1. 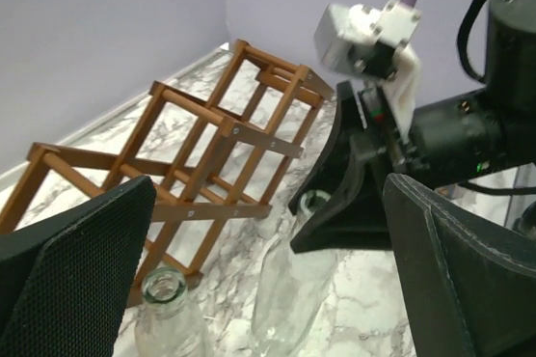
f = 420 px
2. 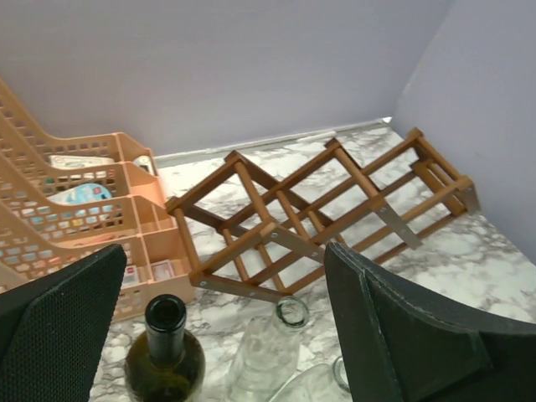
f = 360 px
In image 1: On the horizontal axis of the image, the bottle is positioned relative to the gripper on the left.
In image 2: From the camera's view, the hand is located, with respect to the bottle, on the right.
